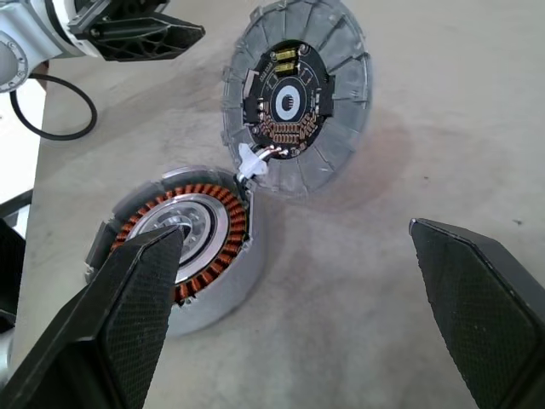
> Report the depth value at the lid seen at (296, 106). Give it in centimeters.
The depth is 15.3 cm.
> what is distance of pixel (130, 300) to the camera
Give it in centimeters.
Depth: 6.8 cm.
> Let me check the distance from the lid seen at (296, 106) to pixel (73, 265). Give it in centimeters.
It's about 16.6 cm.
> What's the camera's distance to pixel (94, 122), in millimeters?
About 325 mm.
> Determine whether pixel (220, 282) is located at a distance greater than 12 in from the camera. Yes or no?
no
